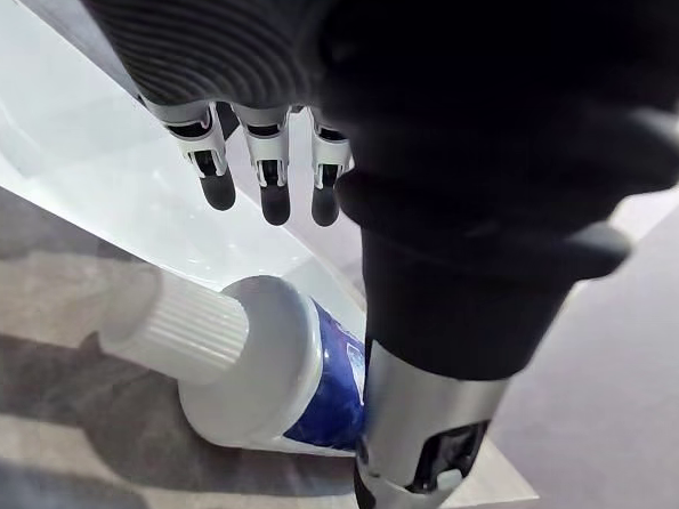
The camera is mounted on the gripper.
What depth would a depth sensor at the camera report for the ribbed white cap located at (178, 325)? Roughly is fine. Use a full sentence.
The camera is separated from the ribbed white cap located at (178, 325) by 62 mm.
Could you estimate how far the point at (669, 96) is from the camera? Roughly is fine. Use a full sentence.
In camera coordinates, the point at (669, 96) has a depth of 41 mm.
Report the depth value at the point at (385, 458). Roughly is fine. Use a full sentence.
The point at (385, 458) lies at roughly 73 mm from the camera.
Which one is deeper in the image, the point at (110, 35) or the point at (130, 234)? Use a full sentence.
Out of the point at (130, 234) and the point at (110, 35), the one further from the camera is the point at (130, 234).
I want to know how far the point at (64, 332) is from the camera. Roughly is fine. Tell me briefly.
The point at (64, 332) is at a depth of 65 mm.
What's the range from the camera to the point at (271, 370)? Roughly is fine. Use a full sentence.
The estimated depth of the point at (271, 370) from the camera is 67 mm.
